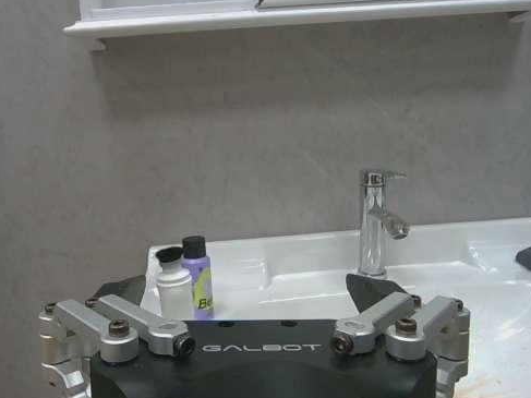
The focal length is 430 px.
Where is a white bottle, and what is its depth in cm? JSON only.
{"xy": [173, 281], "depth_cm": 45.2}
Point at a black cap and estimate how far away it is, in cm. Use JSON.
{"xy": [195, 243], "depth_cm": 60.8}
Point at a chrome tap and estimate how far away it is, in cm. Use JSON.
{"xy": [377, 222], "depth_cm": 71.3}
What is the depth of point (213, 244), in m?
0.788
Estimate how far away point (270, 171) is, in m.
0.788
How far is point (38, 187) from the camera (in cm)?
77.9
